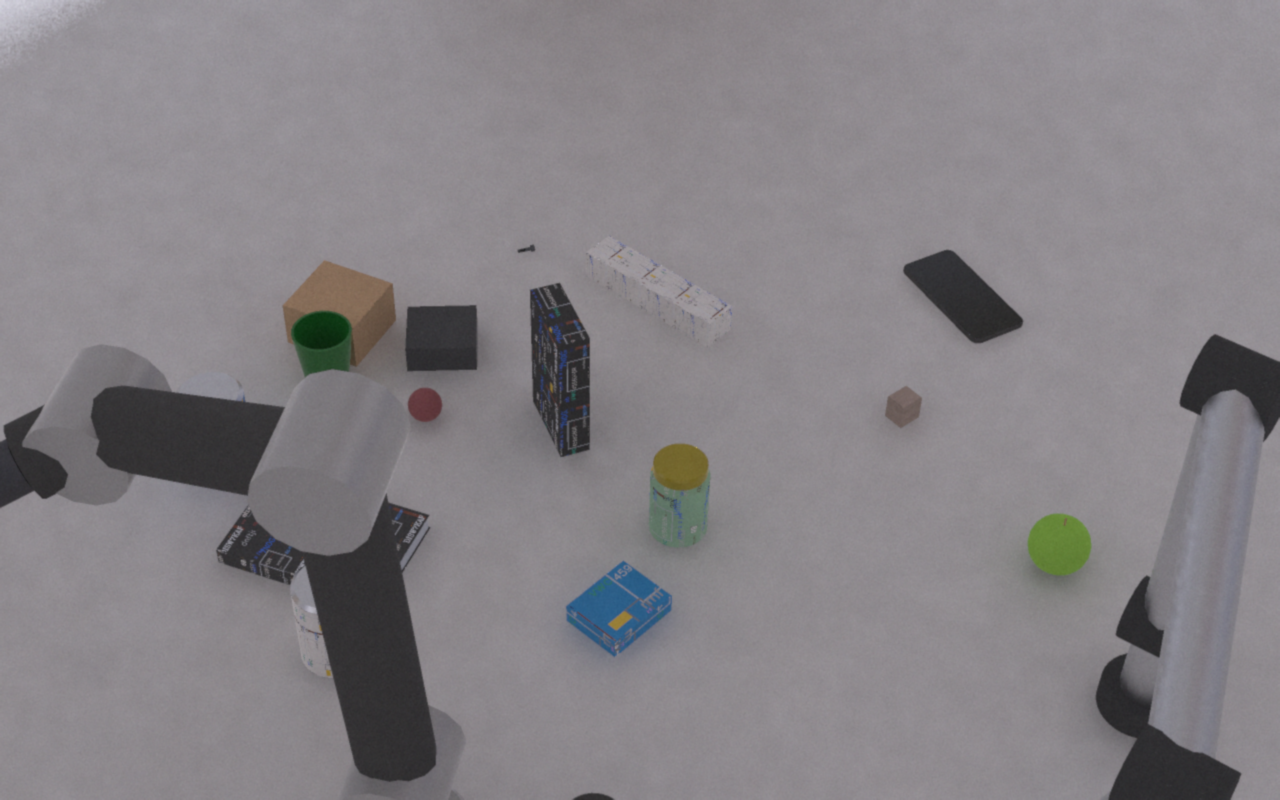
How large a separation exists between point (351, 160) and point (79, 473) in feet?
3.302

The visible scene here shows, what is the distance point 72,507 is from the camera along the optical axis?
211.4 centimetres

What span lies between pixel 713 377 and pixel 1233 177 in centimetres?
81.4

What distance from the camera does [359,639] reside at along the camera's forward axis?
153.9 centimetres

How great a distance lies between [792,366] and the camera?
2.297 meters

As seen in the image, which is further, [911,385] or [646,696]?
[911,385]

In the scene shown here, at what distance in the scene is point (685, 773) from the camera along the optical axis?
74.04 inches

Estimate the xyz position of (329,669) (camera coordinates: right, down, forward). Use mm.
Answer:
(-313, 272, 1939)

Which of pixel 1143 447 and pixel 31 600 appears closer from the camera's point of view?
pixel 31 600

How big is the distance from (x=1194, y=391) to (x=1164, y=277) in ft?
2.852

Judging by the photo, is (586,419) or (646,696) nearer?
(646,696)

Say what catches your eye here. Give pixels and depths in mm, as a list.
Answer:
- cup (322, 341): 2252 mm
- phone (963, 296): 2381 mm

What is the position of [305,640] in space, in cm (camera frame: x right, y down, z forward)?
(-33.4, 24.0, 192.0)

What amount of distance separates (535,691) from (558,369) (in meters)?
0.358

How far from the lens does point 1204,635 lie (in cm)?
145.6

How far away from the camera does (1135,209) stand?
2.524 m

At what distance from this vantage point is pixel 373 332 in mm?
2294

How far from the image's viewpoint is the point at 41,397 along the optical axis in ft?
7.335
